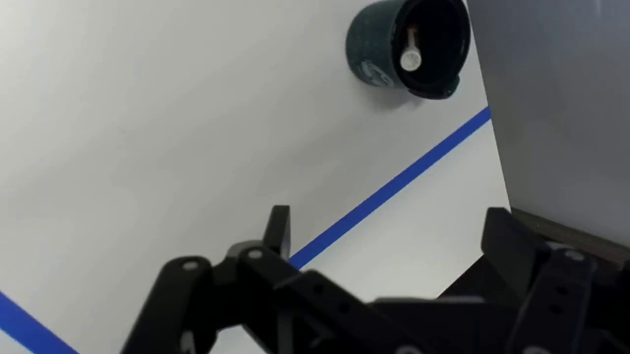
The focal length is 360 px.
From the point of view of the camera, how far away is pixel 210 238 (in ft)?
1.314

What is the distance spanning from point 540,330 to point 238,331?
0.437m

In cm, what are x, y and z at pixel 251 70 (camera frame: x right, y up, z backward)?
(-6.8, 11.2, -37.1)

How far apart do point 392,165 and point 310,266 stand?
17.5 cm

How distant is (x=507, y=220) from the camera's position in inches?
5.56

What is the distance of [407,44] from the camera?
35.0 cm

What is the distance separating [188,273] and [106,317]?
34.4 centimetres

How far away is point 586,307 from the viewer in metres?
0.086

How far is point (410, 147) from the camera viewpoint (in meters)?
0.499

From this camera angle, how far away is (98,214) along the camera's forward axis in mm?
342

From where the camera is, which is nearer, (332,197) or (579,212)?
(332,197)

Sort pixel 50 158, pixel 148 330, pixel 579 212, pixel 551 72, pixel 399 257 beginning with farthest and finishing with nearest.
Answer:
pixel 579 212, pixel 551 72, pixel 399 257, pixel 50 158, pixel 148 330

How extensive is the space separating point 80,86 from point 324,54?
23.8 cm

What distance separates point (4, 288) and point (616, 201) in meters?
1.522

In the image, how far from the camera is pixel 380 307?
0.097 meters

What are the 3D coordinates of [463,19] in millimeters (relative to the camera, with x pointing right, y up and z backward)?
(150, 162, -369)

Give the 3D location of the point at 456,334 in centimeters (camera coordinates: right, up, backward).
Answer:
(3.3, -3.7, -8.5)

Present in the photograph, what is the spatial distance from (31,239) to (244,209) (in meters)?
0.194

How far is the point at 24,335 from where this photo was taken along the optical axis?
34.2cm

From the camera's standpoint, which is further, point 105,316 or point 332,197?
point 332,197

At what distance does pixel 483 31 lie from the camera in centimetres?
117.1

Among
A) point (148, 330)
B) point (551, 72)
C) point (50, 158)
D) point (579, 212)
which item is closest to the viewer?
point (148, 330)

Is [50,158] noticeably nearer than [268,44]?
Yes
